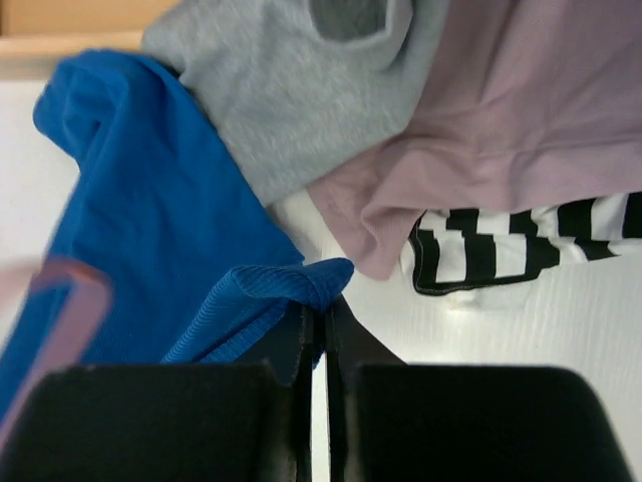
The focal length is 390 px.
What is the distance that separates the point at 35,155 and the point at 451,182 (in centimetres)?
38.4

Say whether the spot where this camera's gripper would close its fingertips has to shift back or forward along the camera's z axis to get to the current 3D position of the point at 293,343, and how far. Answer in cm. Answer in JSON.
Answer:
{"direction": "back", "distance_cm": 5.8}

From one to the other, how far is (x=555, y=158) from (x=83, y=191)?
0.988ft

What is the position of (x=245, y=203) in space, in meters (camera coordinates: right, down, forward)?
(-0.059, -0.031, 0.289)

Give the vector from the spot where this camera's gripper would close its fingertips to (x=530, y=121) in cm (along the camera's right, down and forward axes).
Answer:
(10.6, -8.2, 4.8)

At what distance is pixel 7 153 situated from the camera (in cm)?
38.3

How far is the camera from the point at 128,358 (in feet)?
0.943

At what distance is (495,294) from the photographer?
26.8 centimetres

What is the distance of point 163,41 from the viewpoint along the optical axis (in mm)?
272

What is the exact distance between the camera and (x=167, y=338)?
0.292 m

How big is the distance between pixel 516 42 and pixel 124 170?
0.261 meters

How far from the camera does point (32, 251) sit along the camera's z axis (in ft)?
1.244

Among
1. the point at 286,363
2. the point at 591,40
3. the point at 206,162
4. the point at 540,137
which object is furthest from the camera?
the point at 206,162

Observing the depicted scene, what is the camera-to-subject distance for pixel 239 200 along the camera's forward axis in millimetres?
288

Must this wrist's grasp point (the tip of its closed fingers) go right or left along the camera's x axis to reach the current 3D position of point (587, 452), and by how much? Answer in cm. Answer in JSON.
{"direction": "right", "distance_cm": 2.2}

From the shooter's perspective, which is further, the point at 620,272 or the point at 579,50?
the point at 620,272

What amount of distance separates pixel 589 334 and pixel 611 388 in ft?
0.122

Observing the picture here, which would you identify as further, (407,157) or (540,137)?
(407,157)

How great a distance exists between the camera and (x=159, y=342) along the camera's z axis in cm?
29.2

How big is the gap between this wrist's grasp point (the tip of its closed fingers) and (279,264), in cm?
14.7

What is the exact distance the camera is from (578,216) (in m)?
0.231

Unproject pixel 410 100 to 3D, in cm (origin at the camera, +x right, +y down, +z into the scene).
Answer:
(4.2, -7.0, 19.1)

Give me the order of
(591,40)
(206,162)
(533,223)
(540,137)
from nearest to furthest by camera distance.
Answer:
(591,40), (540,137), (533,223), (206,162)

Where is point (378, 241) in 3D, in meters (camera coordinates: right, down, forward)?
(0.038, -0.003, 0.276)

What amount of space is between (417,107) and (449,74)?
0.027 m

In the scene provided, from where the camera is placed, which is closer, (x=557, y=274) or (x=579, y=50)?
(x=579, y=50)

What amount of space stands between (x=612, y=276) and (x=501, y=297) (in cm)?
7.1
